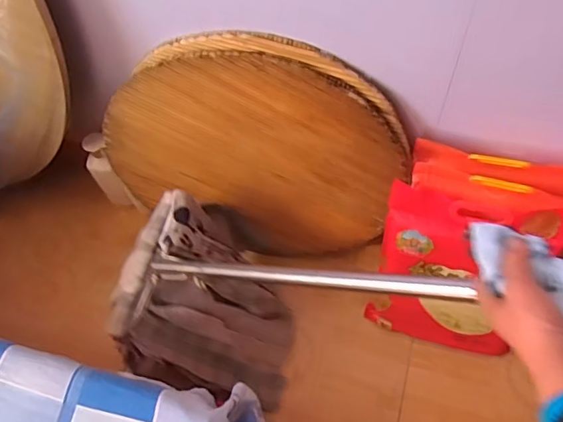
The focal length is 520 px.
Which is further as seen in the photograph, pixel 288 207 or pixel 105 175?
pixel 105 175

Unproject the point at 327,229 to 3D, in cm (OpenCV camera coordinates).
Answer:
(10.1, 4.0, 113.3)

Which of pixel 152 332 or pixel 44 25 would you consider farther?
pixel 152 332

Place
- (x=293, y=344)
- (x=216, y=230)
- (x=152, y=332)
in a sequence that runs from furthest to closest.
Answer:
(x=293, y=344), (x=216, y=230), (x=152, y=332)

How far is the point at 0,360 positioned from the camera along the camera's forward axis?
2.306 ft

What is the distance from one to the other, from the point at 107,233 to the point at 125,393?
2.387 feet

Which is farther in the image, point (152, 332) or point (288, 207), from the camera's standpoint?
point (288, 207)

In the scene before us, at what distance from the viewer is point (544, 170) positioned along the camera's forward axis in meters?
0.896

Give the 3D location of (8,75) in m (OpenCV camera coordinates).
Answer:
(-0.477, -0.238, 0.907)

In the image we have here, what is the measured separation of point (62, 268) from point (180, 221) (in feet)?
1.717

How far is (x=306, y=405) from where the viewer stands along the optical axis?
1127mm

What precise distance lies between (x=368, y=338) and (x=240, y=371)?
30.6 cm

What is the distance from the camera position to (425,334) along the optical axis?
3.829 ft

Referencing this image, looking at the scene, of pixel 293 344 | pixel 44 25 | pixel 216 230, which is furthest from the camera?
pixel 293 344

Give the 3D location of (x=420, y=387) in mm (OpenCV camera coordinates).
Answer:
(302, 383, 1125)

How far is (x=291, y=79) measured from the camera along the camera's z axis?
2.749ft

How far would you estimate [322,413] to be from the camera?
1.117 meters

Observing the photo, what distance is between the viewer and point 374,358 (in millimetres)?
1155

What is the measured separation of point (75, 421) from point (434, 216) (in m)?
0.649

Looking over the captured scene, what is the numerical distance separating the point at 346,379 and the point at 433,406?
19.1cm

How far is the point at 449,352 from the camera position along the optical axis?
1186 mm

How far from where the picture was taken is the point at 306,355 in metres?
1.170

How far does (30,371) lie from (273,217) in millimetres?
590
